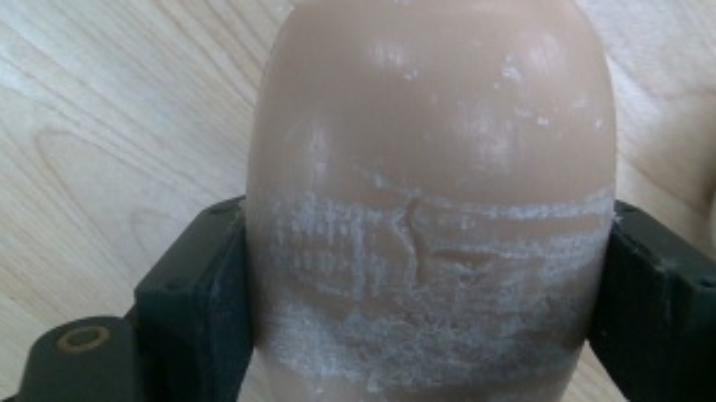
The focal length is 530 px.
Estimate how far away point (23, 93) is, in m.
0.13
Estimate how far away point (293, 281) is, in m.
0.08
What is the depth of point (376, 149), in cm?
6.8
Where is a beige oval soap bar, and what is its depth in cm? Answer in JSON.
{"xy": [432, 174], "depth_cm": 6.8}
